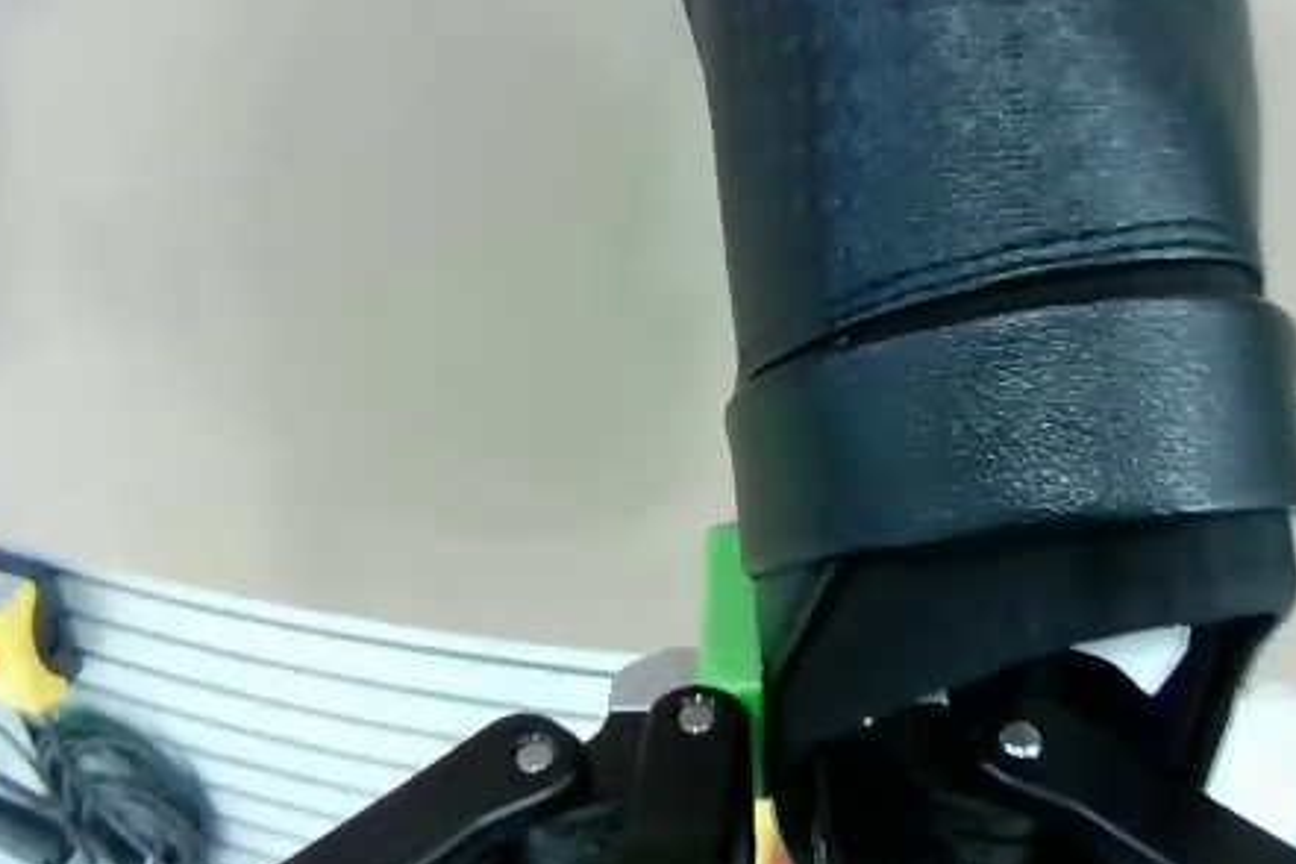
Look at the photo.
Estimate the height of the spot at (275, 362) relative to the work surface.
0.0 centimetres.
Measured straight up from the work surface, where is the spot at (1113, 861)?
20.7 centimetres.
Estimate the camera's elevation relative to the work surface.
27.1 centimetres.
